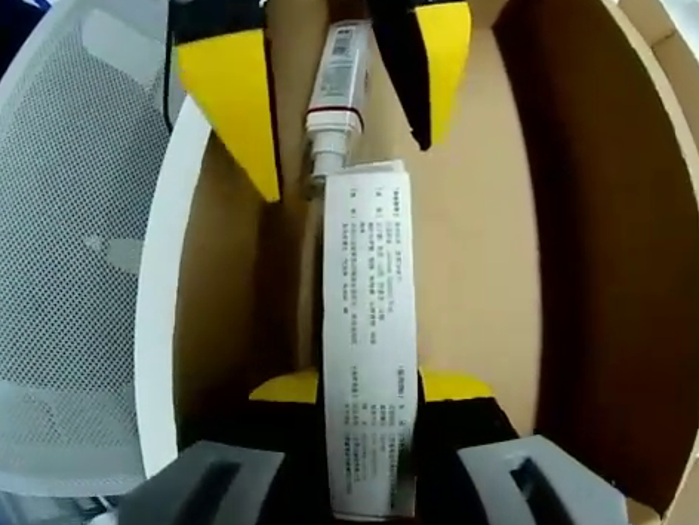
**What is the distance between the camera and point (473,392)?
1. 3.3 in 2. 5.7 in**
1. 3.3 in

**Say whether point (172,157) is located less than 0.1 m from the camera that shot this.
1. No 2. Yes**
1. No

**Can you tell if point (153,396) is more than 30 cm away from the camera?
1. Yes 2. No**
2. No

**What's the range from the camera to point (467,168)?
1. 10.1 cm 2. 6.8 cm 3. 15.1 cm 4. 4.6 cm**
3. 15.1 cm

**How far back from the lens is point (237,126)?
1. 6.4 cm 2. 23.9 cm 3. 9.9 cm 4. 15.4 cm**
1. 6.4 cm

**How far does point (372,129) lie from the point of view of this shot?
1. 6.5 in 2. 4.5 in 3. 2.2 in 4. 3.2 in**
1. 6.5 in

